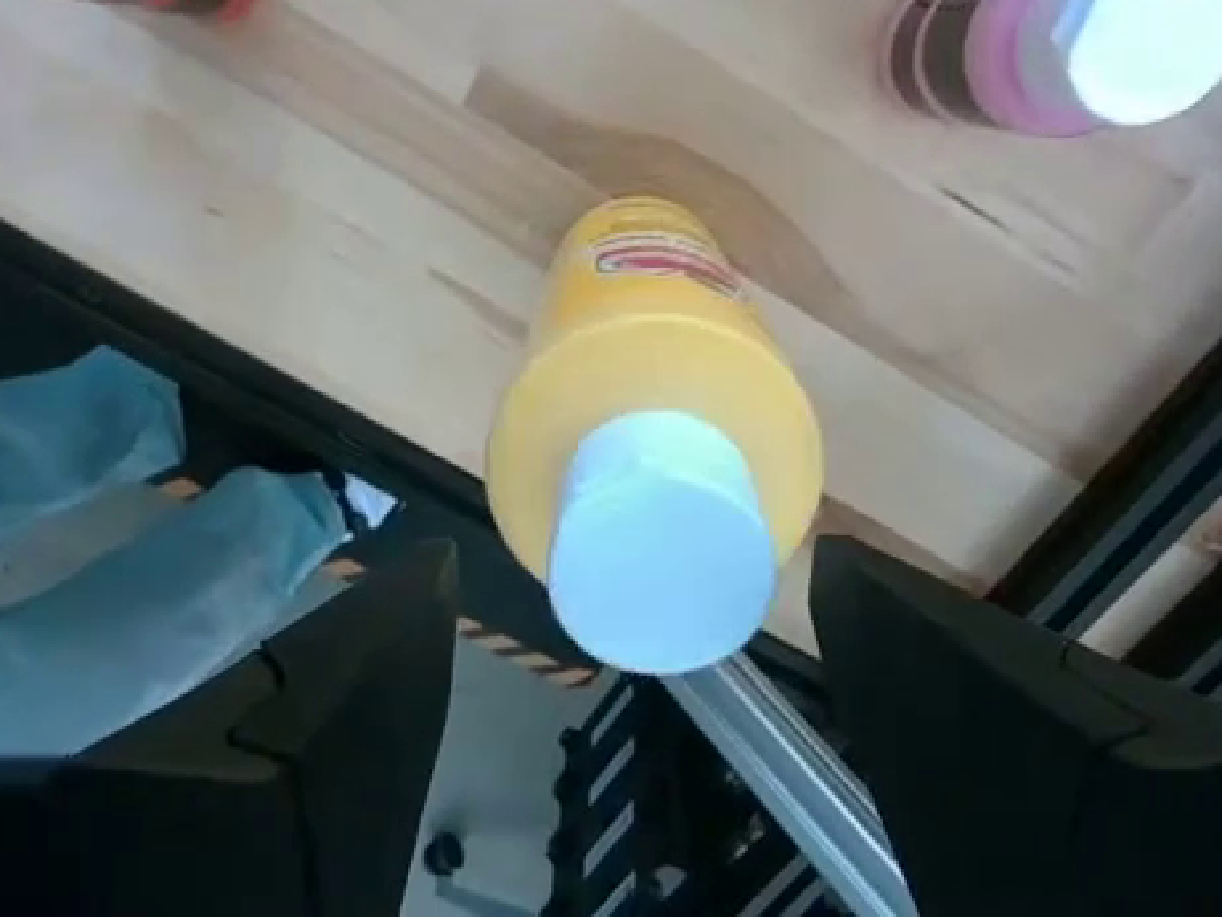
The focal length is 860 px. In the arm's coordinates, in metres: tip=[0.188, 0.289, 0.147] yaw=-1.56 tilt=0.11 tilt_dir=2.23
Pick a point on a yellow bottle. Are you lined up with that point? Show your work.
Yellow bottle: pixel (658, 465)
Where the gripper would land: (656, 584)
Error right in the picture: about -0.001 m
Error up in the picture: about 0.019 m
Picture right, in the arm's axes = (cos(yaw), sin(yaw)) = (cos(-1.56), sin(-1.56)) = (0.011, -1.000)
Picture up, in the arm's axes = (-sin(yaw), cos(yaw)) = (1.000, 0.011)
Move = error right * picture right + error up * picture up = -0.001 * (0.011, -1.000) + 0.019 * (1.000, 0.011) = (0.019, 0.001) m
Target = tip + move = (0.188, 0.289) + (0.019, 0.001) = (0.207, 0.290) m
Length of the move = sqrt(0.019^2 + 0.001^2) = 0.019 m
Lined up (within 0.02 m)? 0.019 < 0.02, so yes
